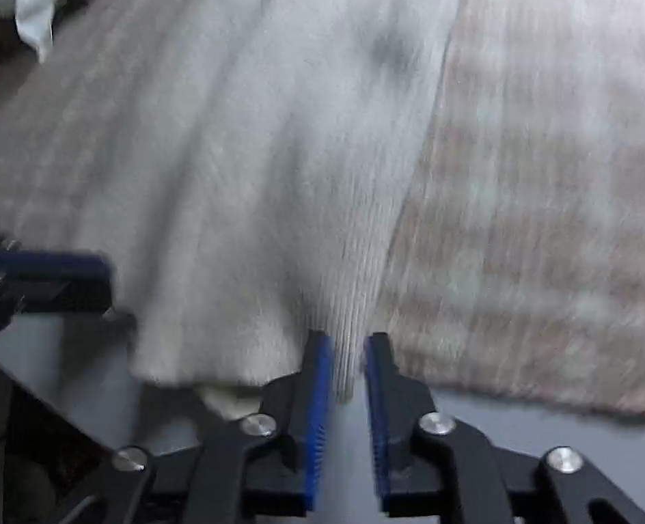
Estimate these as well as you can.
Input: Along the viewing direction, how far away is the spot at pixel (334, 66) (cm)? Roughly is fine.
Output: 19 cm
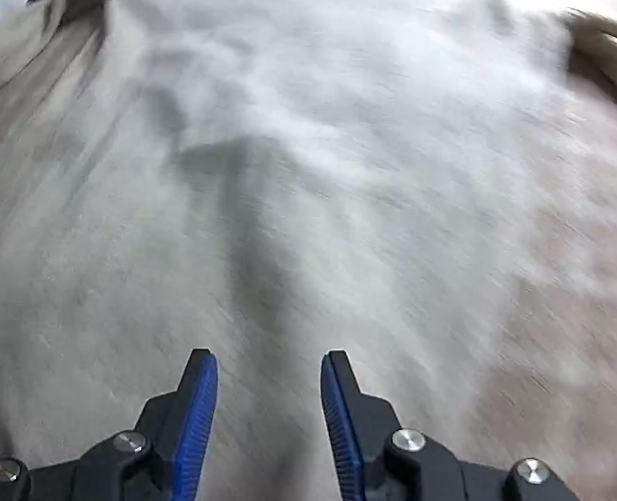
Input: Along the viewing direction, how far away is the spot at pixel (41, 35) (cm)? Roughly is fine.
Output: 31 cm
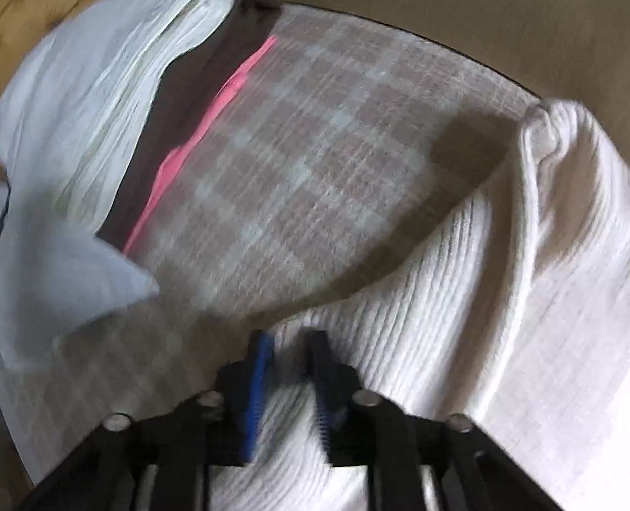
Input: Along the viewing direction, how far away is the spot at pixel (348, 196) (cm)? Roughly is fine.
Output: 13 cm
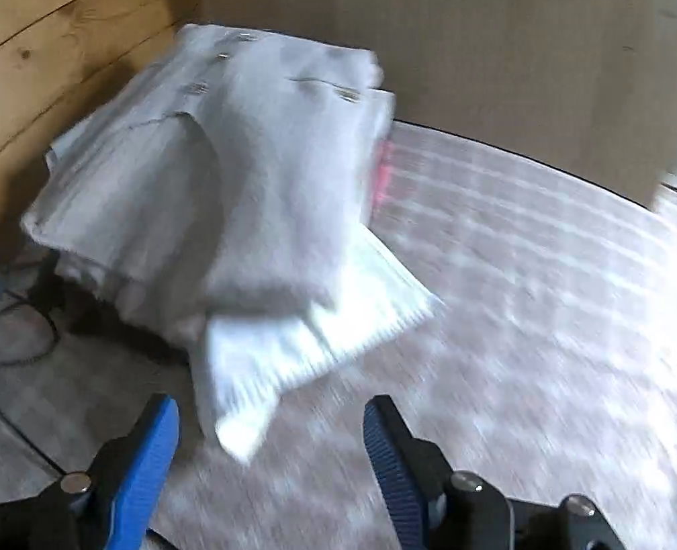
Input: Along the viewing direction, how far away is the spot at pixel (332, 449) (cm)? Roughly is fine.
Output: 23 cm
